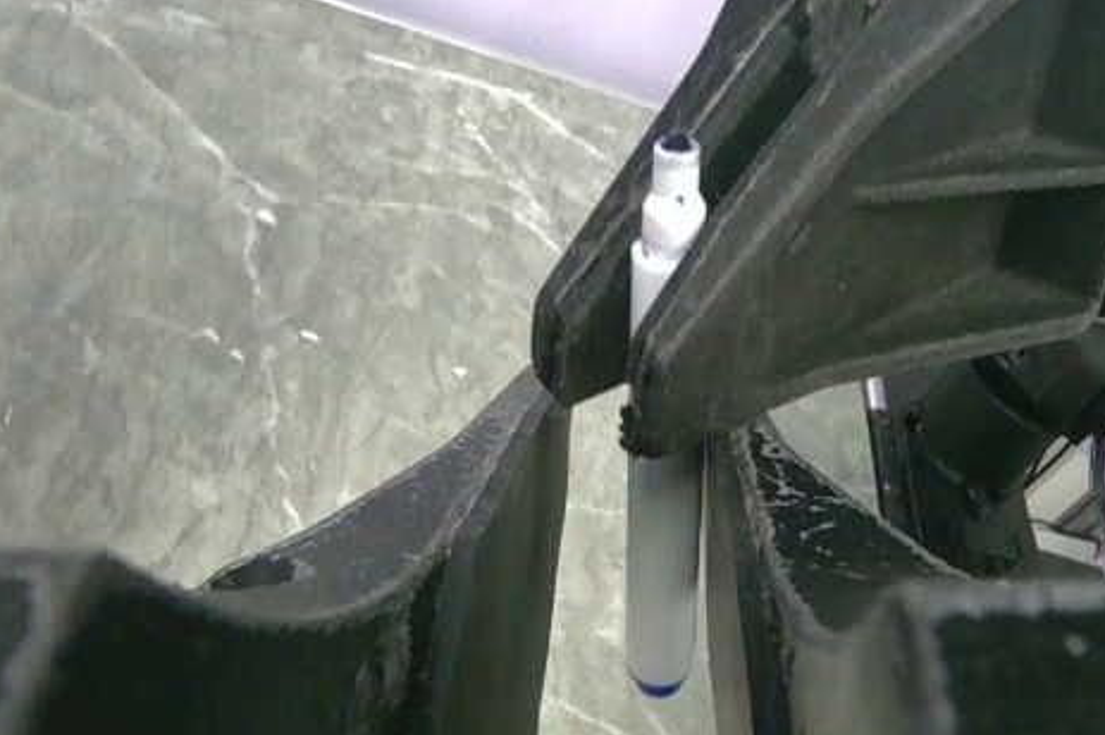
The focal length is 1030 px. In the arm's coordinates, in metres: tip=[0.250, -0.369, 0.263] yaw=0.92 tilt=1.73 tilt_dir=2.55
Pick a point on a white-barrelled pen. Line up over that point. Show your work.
White-barrelled pen: pixel (662, 504)
Spot straight below the gripper: (635, 387)
Offset right in the picture ~ 0.002 m
Offset up in the picture ~ -0.024 m
Picture right, in the arm's axes = (cos(yaw), sin(yaw)) = (cos(0.92), sin(0.92)) = (0.606, 0.796)
Picture up, in the arm's axes = (-sin(yaw), cos(yaw)) = (-0.796, 0.606)
Move = offset right * picture right + offset up * picture up = 0.002 * (0.606, 0.796) + (-0.024) * (-0.796, 0.606) = (0.020, -0.013) m
Target = tip + move = (0.250, -0.369) + (0.020, -0.013) = (0.270, -0.382) m
Length of the move = sqrt(0.020**2 + (-0.013)**2) = 0.024 m
Lined up before the move (within 0.02 m)? 0.024 >= 0.02, so no
